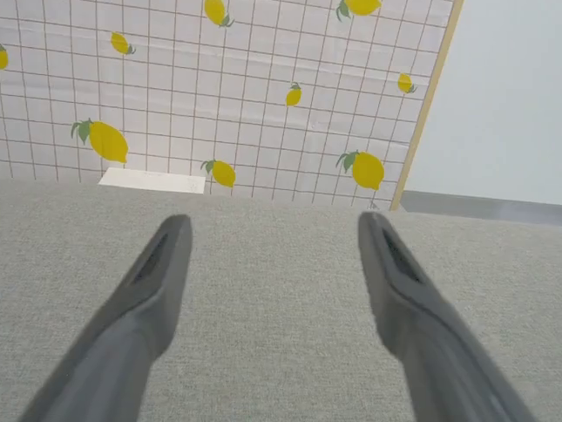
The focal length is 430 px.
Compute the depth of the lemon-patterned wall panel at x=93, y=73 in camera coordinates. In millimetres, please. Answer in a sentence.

In camera coordinates, the lemon-patterned wall panel at x=93, y=73 has a depth of 850 millimetres.

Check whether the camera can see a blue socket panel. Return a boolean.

false

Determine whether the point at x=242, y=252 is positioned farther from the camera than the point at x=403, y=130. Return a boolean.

false

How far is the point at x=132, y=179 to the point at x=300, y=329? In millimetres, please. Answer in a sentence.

The vector from the point at x=132, y=179 to the point at x=300, y=329 has a length of 728 millimetres.

